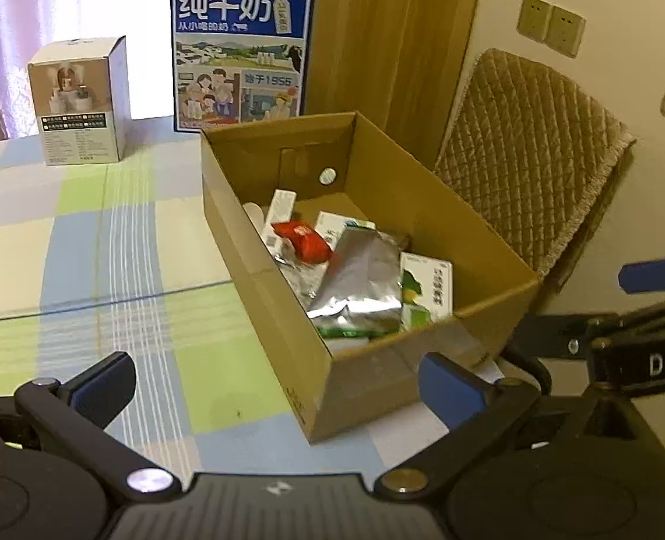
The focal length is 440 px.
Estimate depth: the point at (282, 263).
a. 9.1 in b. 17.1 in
b. 17.1 in

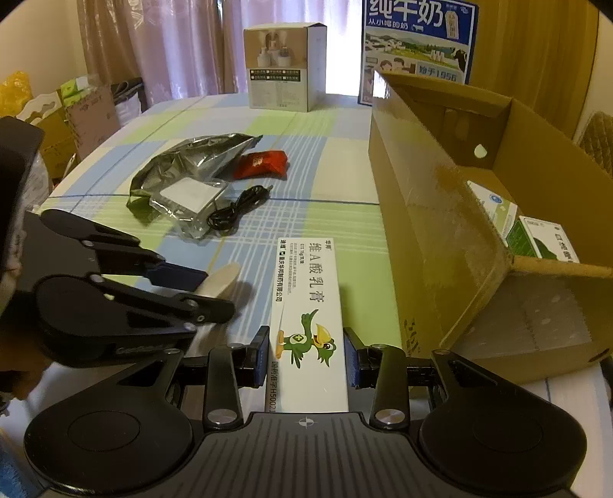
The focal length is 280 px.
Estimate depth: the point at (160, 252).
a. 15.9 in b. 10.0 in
b. 10.0 in

